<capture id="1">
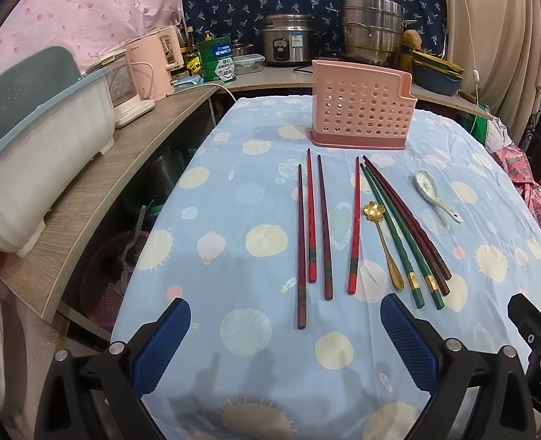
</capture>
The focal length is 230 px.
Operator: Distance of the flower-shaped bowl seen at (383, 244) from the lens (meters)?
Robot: 0.241
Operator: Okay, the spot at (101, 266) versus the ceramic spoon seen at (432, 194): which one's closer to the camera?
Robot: ceramic spoon seen at (432, 194)
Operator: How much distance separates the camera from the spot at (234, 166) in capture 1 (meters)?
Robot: 0.360
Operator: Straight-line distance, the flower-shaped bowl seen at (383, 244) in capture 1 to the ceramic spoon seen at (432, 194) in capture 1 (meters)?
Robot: 0.140
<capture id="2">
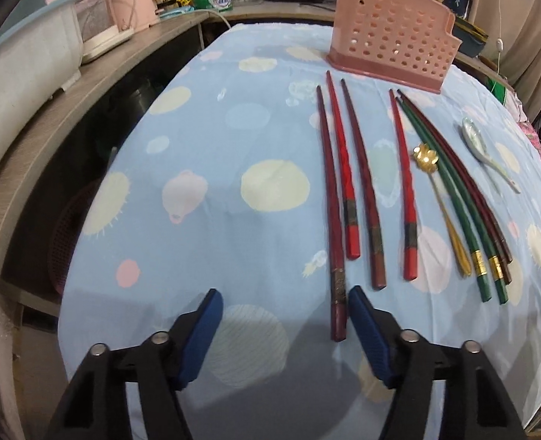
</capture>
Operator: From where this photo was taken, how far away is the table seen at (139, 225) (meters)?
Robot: 0.145
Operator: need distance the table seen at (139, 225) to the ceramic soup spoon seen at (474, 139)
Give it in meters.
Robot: 0.361
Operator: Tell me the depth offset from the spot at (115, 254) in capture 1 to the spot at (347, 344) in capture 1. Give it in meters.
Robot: -0.389
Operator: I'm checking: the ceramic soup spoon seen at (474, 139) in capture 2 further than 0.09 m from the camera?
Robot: yes
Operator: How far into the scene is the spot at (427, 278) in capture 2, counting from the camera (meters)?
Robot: 0.122
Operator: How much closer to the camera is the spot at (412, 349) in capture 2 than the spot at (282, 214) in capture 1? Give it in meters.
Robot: 0.224
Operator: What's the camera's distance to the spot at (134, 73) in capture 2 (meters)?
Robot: 0.391
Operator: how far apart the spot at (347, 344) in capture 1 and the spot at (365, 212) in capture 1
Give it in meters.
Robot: 0.160
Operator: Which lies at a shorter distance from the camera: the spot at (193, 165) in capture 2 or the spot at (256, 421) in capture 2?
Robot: spot at (256, 421) in capture 2
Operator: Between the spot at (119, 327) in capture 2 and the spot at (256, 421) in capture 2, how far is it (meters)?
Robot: 0.097
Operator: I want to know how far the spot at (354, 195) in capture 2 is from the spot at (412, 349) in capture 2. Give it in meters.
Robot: 0.109
